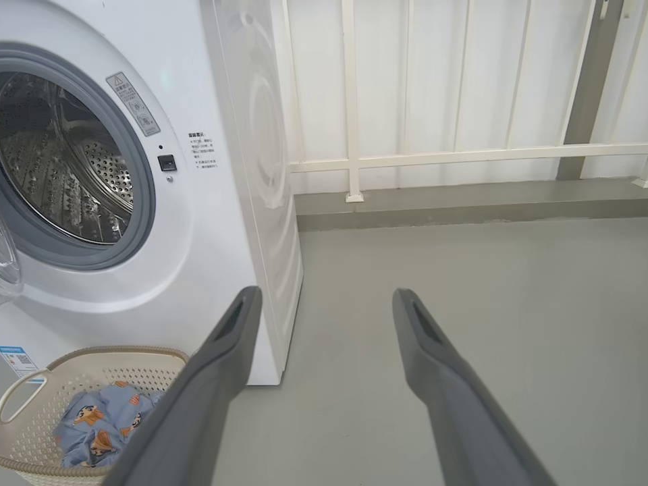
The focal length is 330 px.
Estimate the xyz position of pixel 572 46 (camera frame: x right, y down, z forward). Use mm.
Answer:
(806, -637, 1081)

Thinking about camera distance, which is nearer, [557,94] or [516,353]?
[516,353]

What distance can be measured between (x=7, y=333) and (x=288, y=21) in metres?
1.11

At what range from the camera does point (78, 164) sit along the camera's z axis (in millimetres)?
619

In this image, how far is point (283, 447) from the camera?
548 millimetres

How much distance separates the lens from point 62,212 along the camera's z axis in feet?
1.87

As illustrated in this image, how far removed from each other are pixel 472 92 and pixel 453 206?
0.39 meters

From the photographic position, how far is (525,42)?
40.85 inches

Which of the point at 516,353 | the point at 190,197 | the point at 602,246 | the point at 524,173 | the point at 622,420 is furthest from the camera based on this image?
the point at 524,173

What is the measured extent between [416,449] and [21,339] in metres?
0.74

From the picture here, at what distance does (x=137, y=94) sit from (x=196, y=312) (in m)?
0.33

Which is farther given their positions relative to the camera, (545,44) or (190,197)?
(545,44)

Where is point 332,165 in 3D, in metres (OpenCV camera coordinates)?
(0.030, -0.287, 1.244)

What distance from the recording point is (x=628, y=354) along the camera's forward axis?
649 mm

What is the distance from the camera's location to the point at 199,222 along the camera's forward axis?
47.1cm

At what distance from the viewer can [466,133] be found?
3.984 feet

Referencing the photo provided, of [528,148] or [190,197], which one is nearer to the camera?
[190,197]

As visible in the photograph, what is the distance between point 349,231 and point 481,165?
591 millimetres

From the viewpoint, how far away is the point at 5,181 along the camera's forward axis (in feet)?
1.69

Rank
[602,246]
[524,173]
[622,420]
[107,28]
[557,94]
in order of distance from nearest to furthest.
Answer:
1. [107,28]
2. [622,420]
3. [602,246]
4. [557,94]
5. [524,173]

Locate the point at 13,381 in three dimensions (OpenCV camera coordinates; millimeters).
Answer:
(-688, 307, 709)

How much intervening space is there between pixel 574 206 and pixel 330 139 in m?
0.86

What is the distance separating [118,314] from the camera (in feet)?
1.86
